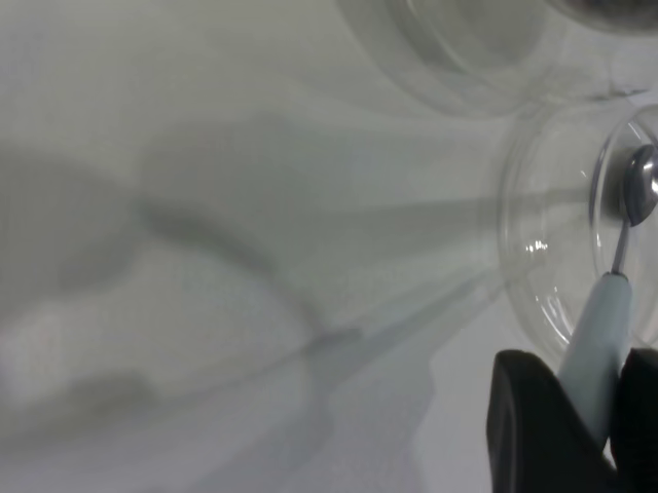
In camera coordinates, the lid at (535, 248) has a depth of 19.5 centimetres.
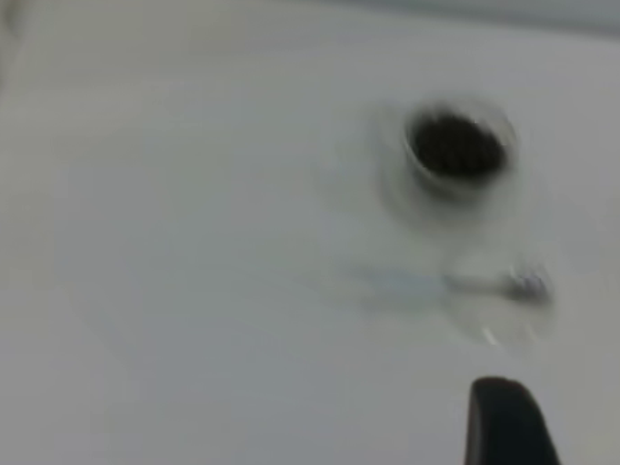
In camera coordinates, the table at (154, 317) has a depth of 62.8 centimetres.
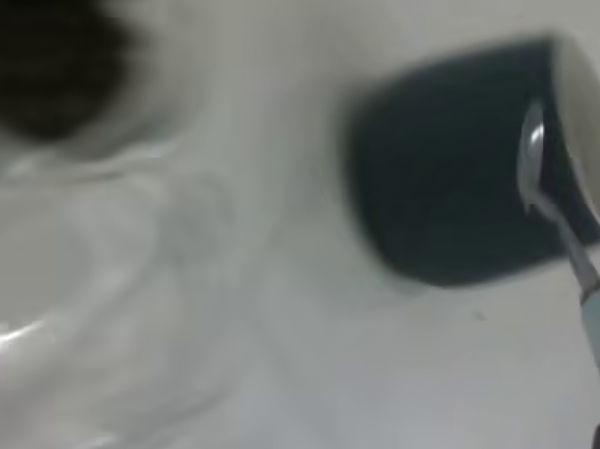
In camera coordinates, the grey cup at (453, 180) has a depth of 32.9 centimetres.
